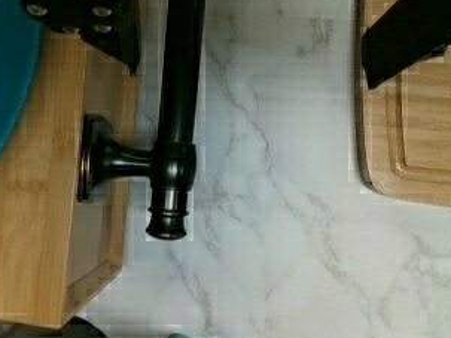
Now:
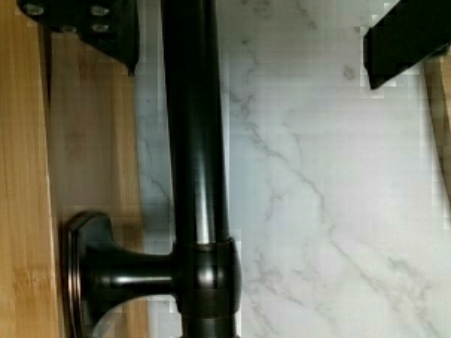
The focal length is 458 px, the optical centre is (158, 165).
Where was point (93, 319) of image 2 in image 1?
[93, 184]
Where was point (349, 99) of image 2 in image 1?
[298, 72]
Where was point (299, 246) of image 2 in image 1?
[246, 177]
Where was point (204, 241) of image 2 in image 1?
[175, 142]
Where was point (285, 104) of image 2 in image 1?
[251, 70]
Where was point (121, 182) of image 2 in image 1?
[121, 108]
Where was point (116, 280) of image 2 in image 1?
[114, 162]
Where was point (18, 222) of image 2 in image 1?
[60, 99]
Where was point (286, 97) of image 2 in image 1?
[253, 65]
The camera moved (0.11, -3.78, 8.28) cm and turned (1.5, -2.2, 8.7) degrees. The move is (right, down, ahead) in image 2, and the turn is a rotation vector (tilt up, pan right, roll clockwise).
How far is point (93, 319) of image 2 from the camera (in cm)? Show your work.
Same point in image 1: (93, 184)
Lens distortion: small
With the camera's turn undone = (93, 184) rotated by (-1.5, 2.2, -8.7) degrees = (115, 204)
Disparity in y = 204 - 319 = -115 px
Pixels from centre = 204 - 165 = 39 px
Depth = (focal length * move down - pixels from centre * move ahead) / disparity = (458 * (-3.78) - 39 * 8.28) / (-115) = (-1731.24 - 322.92) / (-115) = -2054.16 / (-115) = 17.9 cm
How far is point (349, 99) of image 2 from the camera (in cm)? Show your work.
Same point in image 1: (298, 72)
Lens distortion: small
With the camera's turn undone = (298, 72) rotated by (-1.5, 2.2, -8.7) degrees = (302, 62)
Disparity in x = 302 - 349 = -47 px
Pixels from centre = 302 - 158 = 144 px
Depth = (focal length * move right - pixels from centre * move ahead) / disparity = (458 * 0.11 - 144 * 8.28) / (-47) = (50.38 - 1192.32) / (-47) = -1141.94 / (-47) = 24.3 cm
